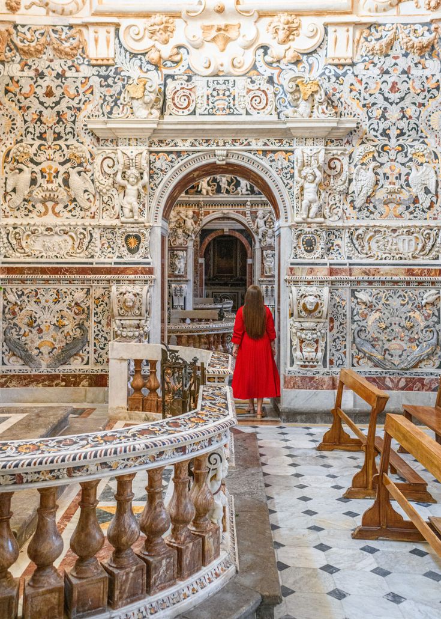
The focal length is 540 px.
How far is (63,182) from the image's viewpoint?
24.6 ft

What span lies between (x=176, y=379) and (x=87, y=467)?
312 cm

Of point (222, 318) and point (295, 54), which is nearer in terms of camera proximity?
point (295, 54)

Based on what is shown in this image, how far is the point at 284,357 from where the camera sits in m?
7.60

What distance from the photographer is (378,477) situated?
4.08 metres

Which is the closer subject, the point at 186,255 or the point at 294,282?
the point at 294,282

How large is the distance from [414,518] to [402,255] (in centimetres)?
478

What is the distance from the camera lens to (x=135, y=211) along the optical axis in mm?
7414

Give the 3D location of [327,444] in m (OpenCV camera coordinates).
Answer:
(1.20, 1.51, 6.03)

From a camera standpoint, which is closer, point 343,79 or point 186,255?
point 343,79

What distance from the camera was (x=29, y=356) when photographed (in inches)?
297

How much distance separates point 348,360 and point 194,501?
5.17 meters

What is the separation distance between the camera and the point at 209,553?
8.78 ft

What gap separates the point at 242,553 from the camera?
3.27 meters

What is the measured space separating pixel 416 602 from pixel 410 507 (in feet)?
1.76

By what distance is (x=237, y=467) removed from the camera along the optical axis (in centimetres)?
517

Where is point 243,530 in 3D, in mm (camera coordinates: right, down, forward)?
(157, 1514, 3699)

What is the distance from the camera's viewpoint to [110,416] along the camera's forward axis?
6426mm

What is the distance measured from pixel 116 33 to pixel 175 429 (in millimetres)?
6588

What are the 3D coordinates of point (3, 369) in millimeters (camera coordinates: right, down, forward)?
(-3026, 842, 7523)

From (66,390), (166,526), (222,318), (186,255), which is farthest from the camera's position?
(186,255)

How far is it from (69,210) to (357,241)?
4.03 metres

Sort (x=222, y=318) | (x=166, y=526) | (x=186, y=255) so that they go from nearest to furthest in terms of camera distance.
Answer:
1. (x=166, y=526)
2. (x=222, y=318)
3. (x=186, y=255)
